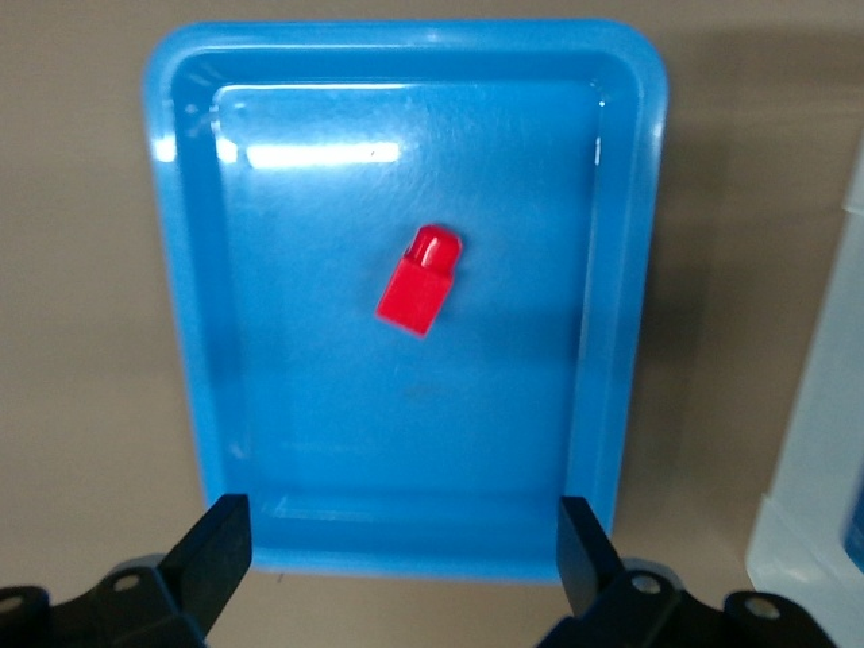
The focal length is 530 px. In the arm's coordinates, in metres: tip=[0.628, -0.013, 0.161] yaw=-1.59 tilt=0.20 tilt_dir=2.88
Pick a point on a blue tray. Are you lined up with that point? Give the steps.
Blue tray: at (388, 451)
Where the gripper would land: (432, 352)
Offset right in the picture ≈ -0.033 m
Offset up in the picture ≈ -0.072 m
Picture right, in the arm's axes = (cos(yaw), sin(yaw)) = (cos(-1.59), sin(-1.59)) = (-0.019, -1.000)
Picture up, in the arm's axes = (-sin(yaw), cos(yaw)) = (1.000, -0.019)
Move = offset right × picture right + offset up × picture up = -0.033 × (-0.019, -1.000) + (-0.072) × (1.000, -0.019) = (-0.071, 0.034) m
Goal = tip + move = (0.628, -0.013) + (-0.071, 0.034) = (0.557, 0.021) m
Length of the move = √((-0.071)² + 0.034²) = 0.079 m
Lined up (within 0.02 m)? 0.079 ≥ 0.02, so no
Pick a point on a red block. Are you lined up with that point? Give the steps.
Red block: at (421, 282)
Where the gripper would land: (432, 352)
Offset right in the picture ≈ -0.003 m
Offset up in the picture ≈ 0.050 m
Picture right, in the arm's axes = (cos(yaw), sin(yaw)) = (cos(-1.59), sin(-1.59)) = (-0.019, -1.000)
Picture up, in the arm's axes = (-sin(yaw), cos(yaw)) = (1.000, -0.019)
Move = offset right × picture right + offset up × picture up = -0.003 × (-0.019, -1.000) + 0.050 × (1.000, -0.019) = (0.050, 0.002) m
Goal = tip + move = (0.628, -0.013) + (0.050, 0.002) = (0.678, -0.011) m
Length of the move = √(0.050² + 0.002²) = 0.050 m
Lined up (within 0.02 m)? 0.050 ≥ 0.02, so no
